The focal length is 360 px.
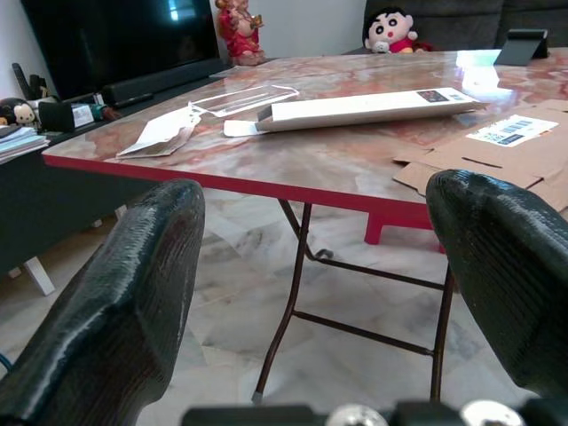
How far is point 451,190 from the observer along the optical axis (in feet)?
0.282

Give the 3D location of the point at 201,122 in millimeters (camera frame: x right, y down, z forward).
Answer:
(-129, -141, 577)

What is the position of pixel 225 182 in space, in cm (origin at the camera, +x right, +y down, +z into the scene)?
(-6.2, -3.0, 39.4)

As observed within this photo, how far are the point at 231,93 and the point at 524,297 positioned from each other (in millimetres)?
739

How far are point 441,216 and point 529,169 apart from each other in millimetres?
280

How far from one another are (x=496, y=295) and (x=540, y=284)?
1.3cm

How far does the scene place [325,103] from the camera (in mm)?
486

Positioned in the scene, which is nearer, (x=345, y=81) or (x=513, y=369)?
(x=513, y=369)

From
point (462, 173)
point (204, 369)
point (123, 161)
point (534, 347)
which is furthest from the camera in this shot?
point (204, 369)

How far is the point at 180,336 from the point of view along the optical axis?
0.256ft

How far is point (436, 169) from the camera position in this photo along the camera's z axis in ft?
1.099

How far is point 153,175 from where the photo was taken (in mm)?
445

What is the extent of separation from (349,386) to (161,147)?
0.778 m

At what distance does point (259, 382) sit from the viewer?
911 millimetres

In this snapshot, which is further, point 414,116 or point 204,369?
point 204,369

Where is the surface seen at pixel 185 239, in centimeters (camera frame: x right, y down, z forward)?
(-2.2, 0.7, 8.0)

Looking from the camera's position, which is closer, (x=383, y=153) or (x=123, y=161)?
(x=383, y=153)

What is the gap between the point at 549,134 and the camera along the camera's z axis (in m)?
0.370

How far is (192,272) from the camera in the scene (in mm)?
87

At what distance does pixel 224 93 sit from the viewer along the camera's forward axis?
0.752m

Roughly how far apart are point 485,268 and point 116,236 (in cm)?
7.4

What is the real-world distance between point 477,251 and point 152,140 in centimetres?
46.5

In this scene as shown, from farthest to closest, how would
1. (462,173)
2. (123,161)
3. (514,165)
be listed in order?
(123,161)
(514,165)
(462,173)
